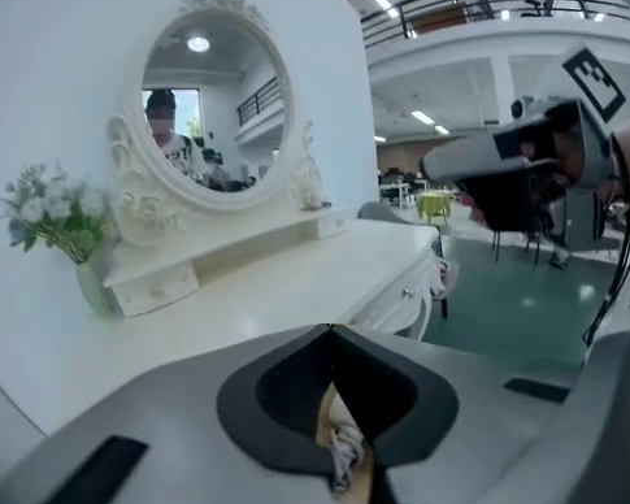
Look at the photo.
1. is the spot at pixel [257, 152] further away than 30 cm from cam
yep
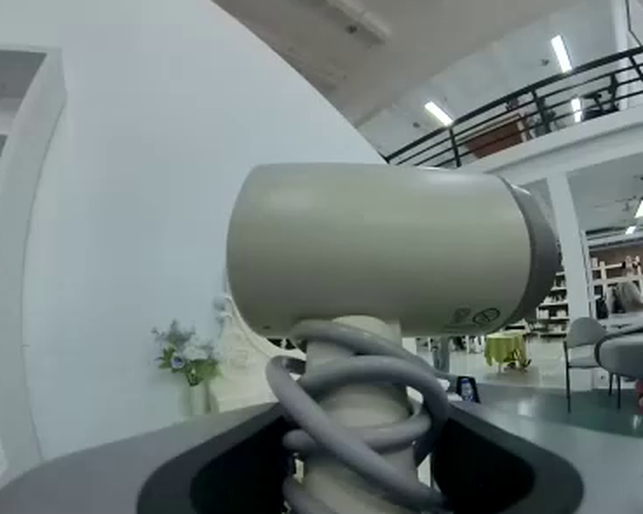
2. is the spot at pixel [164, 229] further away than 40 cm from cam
yep
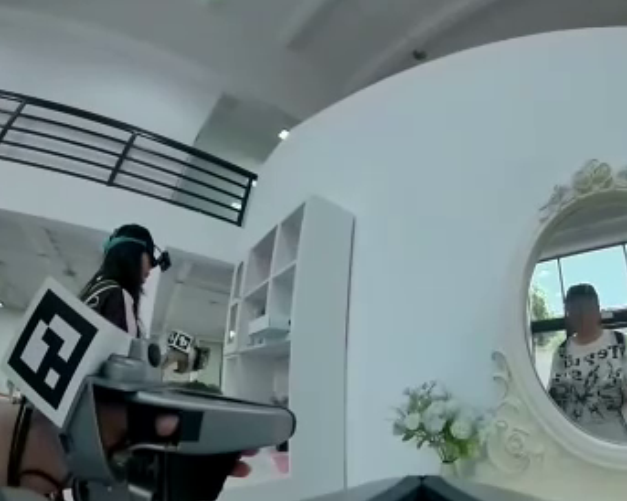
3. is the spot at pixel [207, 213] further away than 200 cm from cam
yep
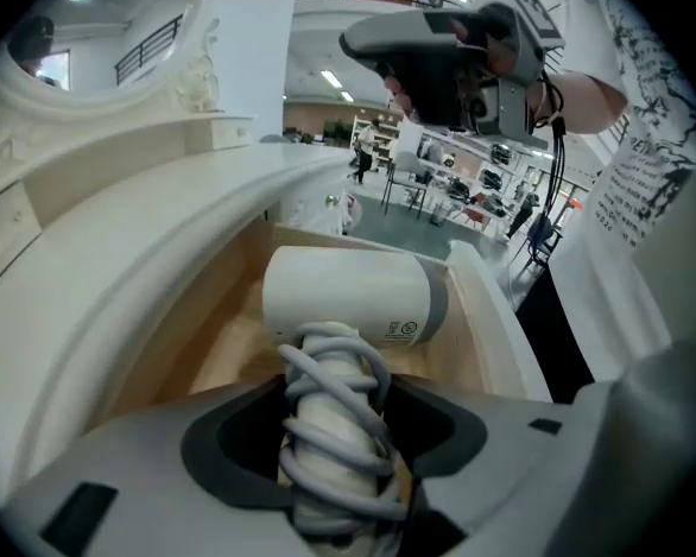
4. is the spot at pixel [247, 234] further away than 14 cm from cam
yep
